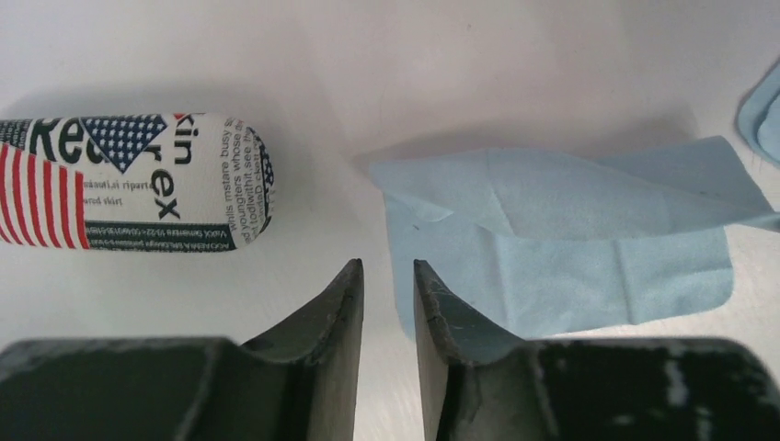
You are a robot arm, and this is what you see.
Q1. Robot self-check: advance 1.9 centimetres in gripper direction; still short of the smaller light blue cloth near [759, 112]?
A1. yes

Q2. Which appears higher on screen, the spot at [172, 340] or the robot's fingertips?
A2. the robot's fingertips

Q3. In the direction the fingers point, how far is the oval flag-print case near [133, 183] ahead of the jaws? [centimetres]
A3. 3.3 centimetres

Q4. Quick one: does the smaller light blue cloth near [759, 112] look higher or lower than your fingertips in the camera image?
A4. higher

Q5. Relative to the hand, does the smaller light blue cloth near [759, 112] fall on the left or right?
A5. right

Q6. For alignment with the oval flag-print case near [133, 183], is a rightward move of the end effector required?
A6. no

